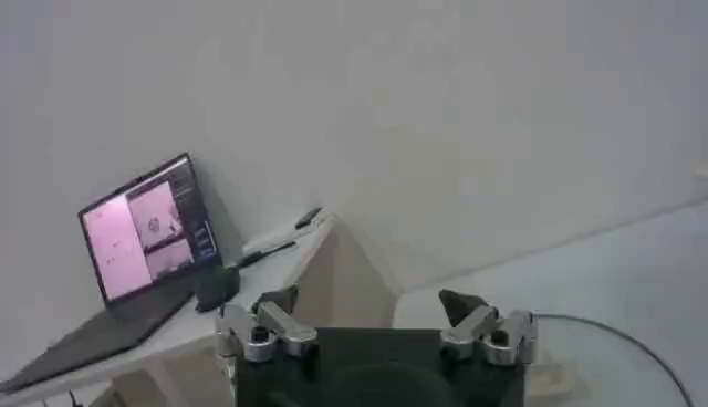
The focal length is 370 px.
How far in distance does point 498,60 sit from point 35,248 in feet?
4.069

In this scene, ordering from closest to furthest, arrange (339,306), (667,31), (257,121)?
(667,31)
(257,121)
(339,306)

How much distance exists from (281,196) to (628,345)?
0.621 metres

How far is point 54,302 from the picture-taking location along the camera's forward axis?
103.6cm

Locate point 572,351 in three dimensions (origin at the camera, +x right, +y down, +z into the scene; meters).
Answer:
(0.262, 0.172, 0.436)

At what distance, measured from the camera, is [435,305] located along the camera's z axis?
2.178 ft

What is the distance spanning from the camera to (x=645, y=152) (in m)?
0.596

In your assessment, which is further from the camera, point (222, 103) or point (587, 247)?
point (222, 103)

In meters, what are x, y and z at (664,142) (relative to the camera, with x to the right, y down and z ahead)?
(0.501, -0.107, 0.587)

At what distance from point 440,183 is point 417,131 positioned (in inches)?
4.20

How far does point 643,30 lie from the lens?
21.77 inches

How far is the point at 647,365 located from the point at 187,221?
809 millimetres

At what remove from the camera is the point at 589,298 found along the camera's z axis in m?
0.510

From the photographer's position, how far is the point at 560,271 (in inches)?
23.30

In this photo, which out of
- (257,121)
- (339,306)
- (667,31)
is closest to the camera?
(667,31)

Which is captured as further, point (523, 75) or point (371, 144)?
point (371, 144)

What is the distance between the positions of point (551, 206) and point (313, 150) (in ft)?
1.500

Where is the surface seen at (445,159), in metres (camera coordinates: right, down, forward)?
(0.167, -0.090, 0.677)

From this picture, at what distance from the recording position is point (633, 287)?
493mm

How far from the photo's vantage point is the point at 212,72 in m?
0.745

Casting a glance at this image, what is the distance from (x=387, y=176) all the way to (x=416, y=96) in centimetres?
15.6

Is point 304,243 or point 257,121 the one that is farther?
point 257,121

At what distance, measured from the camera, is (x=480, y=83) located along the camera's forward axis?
2.061ft
